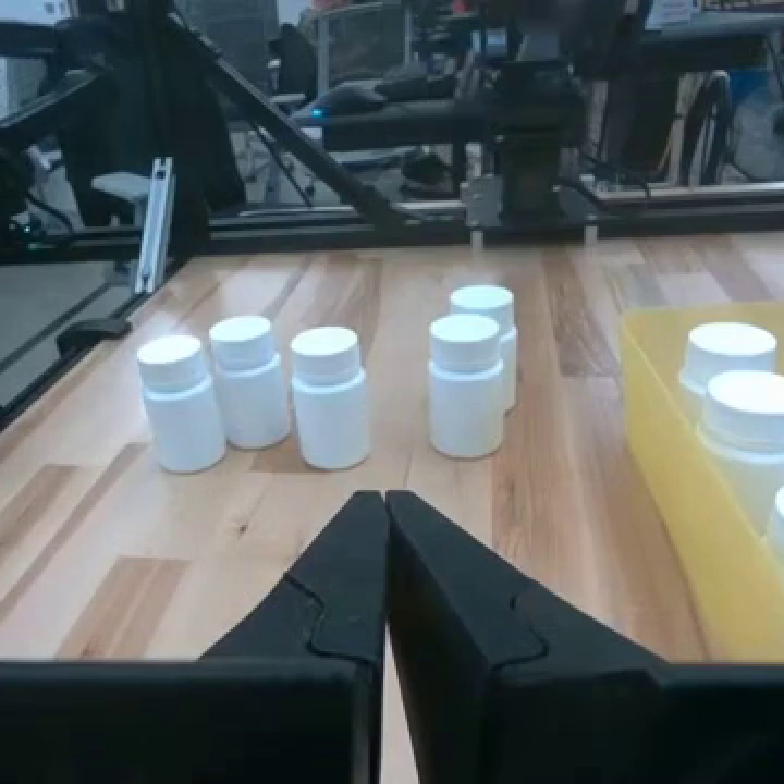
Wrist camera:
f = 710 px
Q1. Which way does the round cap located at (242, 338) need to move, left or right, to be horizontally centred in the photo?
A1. right

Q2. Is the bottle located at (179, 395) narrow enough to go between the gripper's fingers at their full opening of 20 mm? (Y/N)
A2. N

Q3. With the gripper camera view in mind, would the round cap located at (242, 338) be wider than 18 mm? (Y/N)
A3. Y

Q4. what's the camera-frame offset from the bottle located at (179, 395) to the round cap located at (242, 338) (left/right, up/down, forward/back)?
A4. 33 mm to the right; 31 mm up; 7 mm forward

